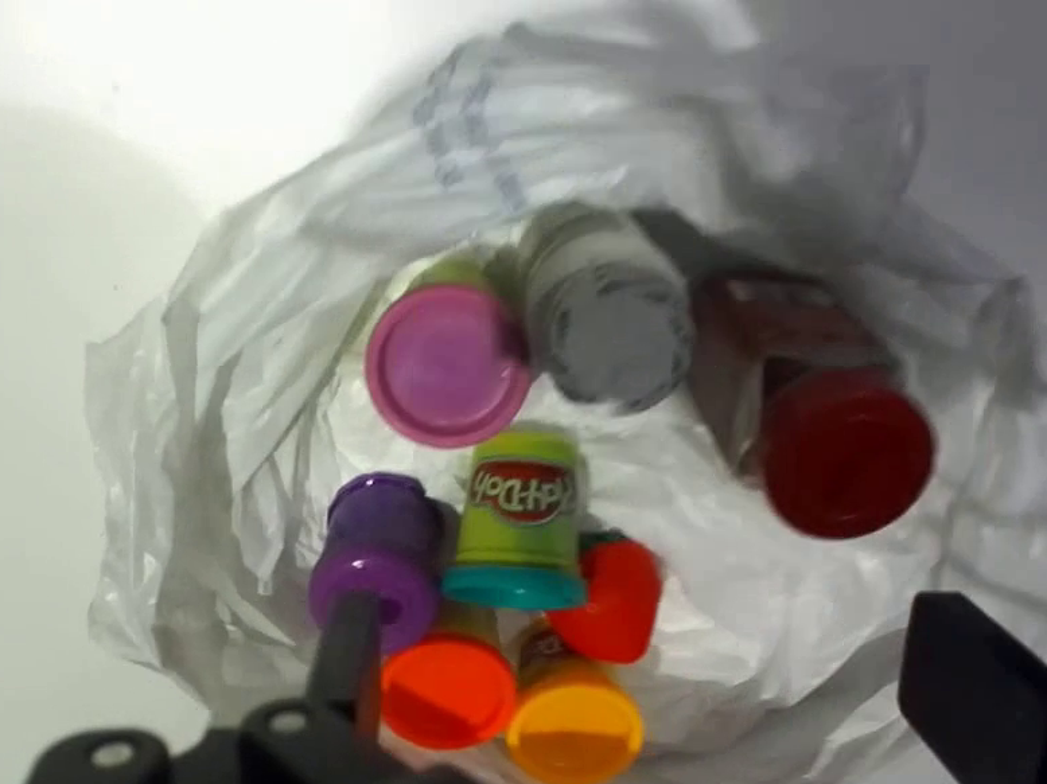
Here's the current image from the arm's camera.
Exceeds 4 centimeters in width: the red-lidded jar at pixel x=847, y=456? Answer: yes
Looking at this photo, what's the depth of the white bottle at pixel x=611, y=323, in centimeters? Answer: ~25.7 centimeters
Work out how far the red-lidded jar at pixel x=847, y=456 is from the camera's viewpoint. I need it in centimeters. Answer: ~25.1 centimeters
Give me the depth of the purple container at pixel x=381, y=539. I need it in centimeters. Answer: ~33.6 centimeters
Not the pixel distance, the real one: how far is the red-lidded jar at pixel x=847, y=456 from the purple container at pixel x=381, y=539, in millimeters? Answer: ~154 millimeters
